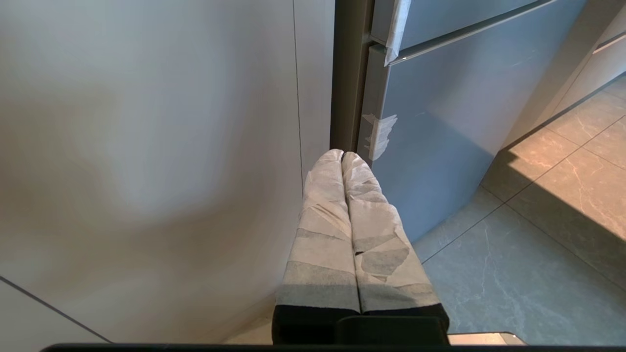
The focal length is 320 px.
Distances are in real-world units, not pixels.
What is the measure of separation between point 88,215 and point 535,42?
85.3 cm

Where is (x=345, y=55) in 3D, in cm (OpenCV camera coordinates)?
(5.2, -19.2, 48.2)

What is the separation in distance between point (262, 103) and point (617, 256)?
1.302 meters

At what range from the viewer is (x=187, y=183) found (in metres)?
0.446

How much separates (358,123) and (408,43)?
0.530ft

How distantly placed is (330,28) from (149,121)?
0.857 feet

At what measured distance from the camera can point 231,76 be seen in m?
0.385

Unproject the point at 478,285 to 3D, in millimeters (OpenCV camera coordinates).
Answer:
(530, 331, 1004)

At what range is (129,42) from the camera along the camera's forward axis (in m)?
0.299

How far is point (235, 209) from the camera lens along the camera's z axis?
547mm

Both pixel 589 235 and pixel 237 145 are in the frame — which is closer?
pixel 237 145

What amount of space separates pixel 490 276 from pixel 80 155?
112.5 cm

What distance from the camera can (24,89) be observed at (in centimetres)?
27.6

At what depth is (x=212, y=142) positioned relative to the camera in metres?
0.429

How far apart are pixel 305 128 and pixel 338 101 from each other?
77 mm

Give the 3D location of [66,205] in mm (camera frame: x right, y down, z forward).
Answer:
(-279, 27, 362)

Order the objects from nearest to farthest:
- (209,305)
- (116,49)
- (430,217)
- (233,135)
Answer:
(116,49)
(233,135)
(209,305)
(430,217)

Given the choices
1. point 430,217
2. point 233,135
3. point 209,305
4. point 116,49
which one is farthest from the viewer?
point 430,217

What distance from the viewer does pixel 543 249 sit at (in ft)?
3.549

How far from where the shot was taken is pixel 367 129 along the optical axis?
0.533 m

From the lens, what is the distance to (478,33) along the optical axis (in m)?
0.506

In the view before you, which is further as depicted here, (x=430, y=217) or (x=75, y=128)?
(x=430, y=217)

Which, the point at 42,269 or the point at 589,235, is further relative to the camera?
the point at 589,235
